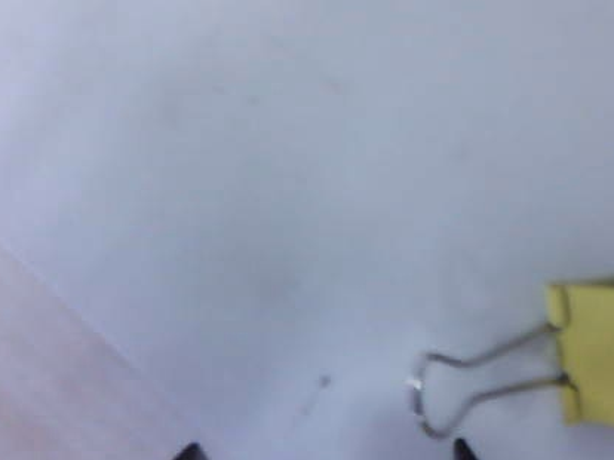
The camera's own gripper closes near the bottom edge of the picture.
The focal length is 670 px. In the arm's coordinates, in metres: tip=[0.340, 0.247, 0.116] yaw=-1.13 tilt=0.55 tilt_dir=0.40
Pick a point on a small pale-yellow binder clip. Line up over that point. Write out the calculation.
Small pale-yellow binder clip: at (595, 316)
Going straight down, the gripper lands at: (349, 382)
Offset right in the picture: about 0.045 m
Offset up in the picture: about 0.014 m
Picture right, in the arm's axes = (cos(yaw), sin(yaw)) = (cos(-1.13), sin(-1.13)) = (0.427, -0.904)
Picture up, in the arm's axes = (-sin(yaw), cos(yaw)) = (0.904, 0.427)
Move = offset right * picture right + offset up * picture up = 0.045 * (0.427, -0.904) + 0.014 * (0.904, 0.427) = (0.032, -0.035) m
Target = tip + move = (0.340, 0.247) + (0.032, -0.035) = (0.372, 0.212) m
Distance to move = sqrt(0.032^2 + (-0.035)^2) = 0.047 m
Already lined up (within 0.02 m)? 0.047 >= 0.02, so no
